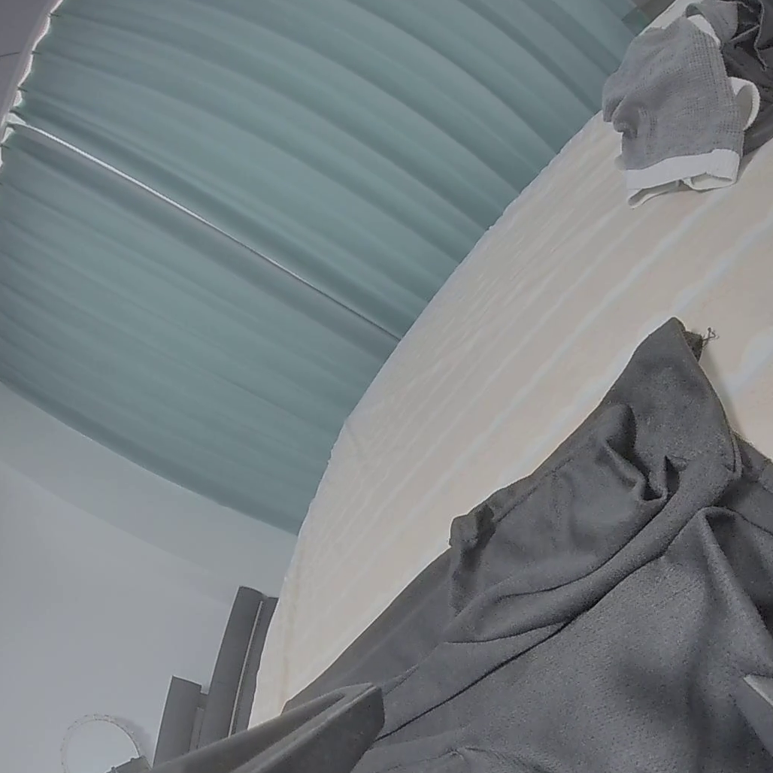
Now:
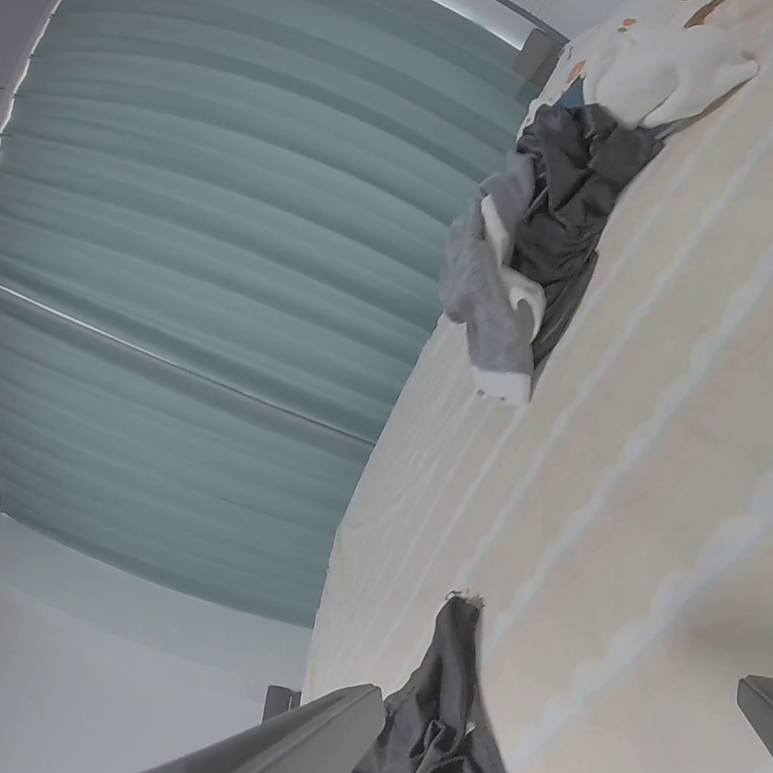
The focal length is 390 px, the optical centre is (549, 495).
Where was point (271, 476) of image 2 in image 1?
[281, 359]
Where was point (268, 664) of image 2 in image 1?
[244, 564]
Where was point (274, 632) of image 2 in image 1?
[254, 532]
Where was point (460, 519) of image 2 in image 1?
[622, 295]
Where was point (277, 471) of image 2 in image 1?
[289, 355]
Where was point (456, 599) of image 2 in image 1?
[673, 329]
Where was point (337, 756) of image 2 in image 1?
on the gripper
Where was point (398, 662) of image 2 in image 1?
[484, 480]
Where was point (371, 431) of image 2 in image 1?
[400, 322]
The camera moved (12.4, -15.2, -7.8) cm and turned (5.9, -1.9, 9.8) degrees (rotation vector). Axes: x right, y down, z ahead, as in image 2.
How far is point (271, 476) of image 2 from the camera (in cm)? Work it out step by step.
In image 1: (281, 359)
Lens distortion: too large to triangulate
Depth by eye ≈ 169.7 cm
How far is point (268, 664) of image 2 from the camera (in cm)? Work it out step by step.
In image 1: (244, 564)
Lens distortion: too large to triangulate
Depth by eye ≈ 205.5 cm
